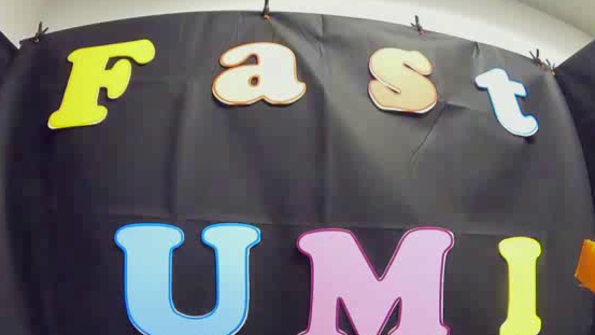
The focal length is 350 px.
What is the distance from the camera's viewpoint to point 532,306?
0.75m

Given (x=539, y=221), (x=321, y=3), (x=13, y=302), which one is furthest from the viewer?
(x=321, y=3)

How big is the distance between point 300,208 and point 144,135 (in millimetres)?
437

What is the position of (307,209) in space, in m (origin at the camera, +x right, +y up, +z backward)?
(0.023, -0.109, -0.785)

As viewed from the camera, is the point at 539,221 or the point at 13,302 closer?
the point at 13,302

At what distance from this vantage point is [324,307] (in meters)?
0.70

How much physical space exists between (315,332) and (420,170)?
0.52 metres

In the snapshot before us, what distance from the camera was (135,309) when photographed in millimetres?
654

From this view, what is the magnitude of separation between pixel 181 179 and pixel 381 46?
0.74 metres

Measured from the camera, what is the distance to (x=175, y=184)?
2.516ft

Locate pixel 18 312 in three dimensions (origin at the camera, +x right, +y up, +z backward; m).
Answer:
(-0.707, -0.383, -0.581)

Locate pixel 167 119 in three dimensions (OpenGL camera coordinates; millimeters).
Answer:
(-322, 149, -820)

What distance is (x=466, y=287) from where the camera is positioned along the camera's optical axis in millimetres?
748

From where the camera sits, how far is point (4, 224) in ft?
2.13

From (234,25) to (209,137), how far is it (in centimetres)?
43.6

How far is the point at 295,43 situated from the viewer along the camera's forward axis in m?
0.95

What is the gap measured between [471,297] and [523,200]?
37.5cm

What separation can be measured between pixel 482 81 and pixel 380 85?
15.63 inches

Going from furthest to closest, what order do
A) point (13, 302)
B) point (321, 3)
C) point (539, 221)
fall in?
1. point (321, 3)
2. point (539, 221)
3. point (13, 302)

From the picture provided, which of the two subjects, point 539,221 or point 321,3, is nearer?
point 539,221

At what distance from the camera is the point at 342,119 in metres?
0.87

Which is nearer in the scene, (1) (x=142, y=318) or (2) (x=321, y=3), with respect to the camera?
(1) (x=142, y=318)

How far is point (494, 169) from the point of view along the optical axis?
89.0 centimetres
